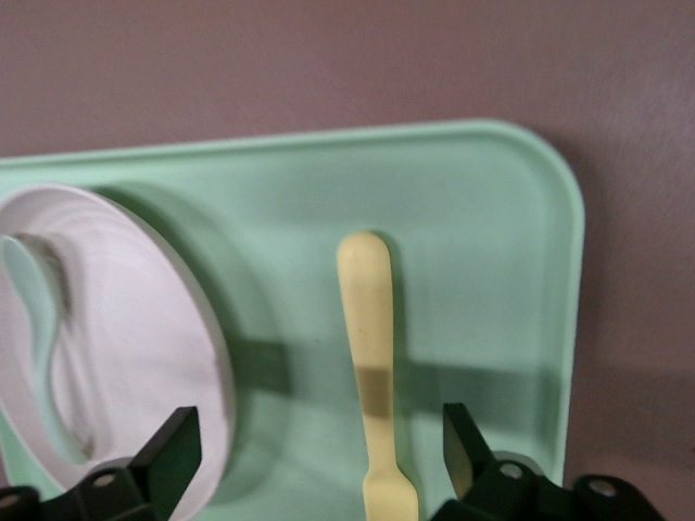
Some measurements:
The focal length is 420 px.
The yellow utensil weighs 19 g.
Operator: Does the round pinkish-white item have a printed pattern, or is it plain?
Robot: It is plain
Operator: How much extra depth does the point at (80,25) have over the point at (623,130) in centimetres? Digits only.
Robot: 8.2
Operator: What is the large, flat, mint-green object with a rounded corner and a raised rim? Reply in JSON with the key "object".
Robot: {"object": "tray"}
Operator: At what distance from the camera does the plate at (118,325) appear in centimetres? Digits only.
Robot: 24.1
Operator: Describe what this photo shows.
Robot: A mint-green tray rests on a brownish-mauve surface, holding a pale pinkish-white plate with a pale green utensil on it. A yellow utensil lies on the tray to the right of the plate, partly cut off by the bottom of the photo. Two black gripper fingers reach in from the bottom, and shadows fall across the scene.
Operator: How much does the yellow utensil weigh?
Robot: 19 g
